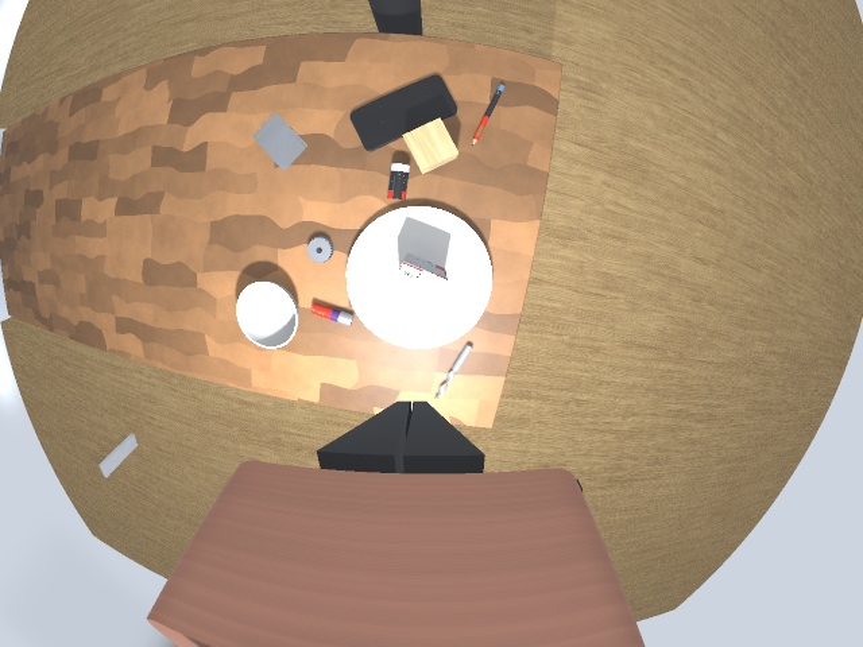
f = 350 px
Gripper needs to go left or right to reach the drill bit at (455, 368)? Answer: Right
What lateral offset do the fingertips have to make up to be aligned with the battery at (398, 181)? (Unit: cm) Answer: Left 4.0 cm
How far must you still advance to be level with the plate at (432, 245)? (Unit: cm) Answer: Around 37.8 cm
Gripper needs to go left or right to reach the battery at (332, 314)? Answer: Left
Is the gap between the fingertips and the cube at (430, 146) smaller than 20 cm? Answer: No
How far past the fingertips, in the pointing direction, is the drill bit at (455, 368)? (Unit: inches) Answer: Around 14.7 in
